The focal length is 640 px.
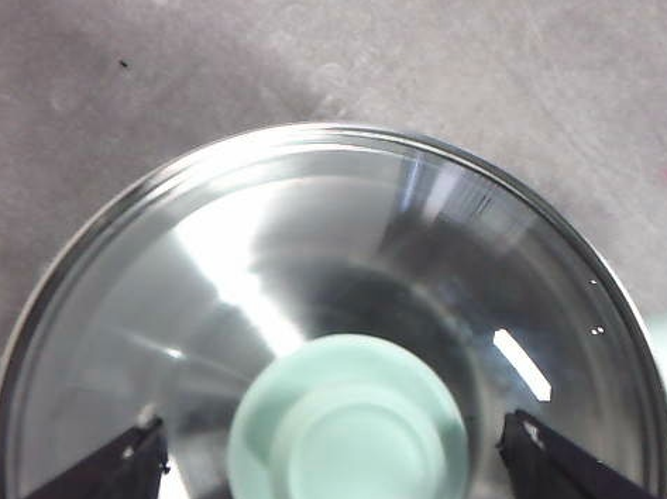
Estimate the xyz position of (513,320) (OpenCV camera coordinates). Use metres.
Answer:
(0.045, 0.018, 0.159)

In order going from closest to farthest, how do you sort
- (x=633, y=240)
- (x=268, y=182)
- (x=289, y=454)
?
1. (x=289, y=454)
2. (x=268, y=182)
3. (x=633, y=240)

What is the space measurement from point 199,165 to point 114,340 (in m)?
0.047

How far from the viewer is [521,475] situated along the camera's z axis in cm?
10.8

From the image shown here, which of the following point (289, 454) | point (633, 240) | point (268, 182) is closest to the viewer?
point (289, 454)

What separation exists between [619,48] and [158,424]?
0.308 metres

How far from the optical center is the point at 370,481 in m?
0.107

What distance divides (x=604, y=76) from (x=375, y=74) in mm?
115

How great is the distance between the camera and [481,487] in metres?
0.149

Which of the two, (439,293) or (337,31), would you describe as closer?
(439,293)

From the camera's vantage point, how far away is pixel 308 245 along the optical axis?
0.520ft

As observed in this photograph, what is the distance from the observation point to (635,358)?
15.5 cm

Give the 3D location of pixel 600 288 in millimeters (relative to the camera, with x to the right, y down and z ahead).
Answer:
(65, 10, 157)

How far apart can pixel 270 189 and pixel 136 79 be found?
7.45 inches

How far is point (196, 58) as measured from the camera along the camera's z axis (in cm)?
31.8

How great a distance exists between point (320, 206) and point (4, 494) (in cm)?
9.8

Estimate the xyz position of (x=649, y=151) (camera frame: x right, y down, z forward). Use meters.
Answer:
(0.157, -0.049, 0.322)

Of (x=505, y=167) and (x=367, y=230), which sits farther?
(x=505, y=167)

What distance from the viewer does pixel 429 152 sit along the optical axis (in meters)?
0.160

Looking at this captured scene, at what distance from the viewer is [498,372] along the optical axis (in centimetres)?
15.7

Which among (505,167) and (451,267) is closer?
(451,267)

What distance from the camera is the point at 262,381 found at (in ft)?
0.404

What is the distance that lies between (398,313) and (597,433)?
0.183 ft
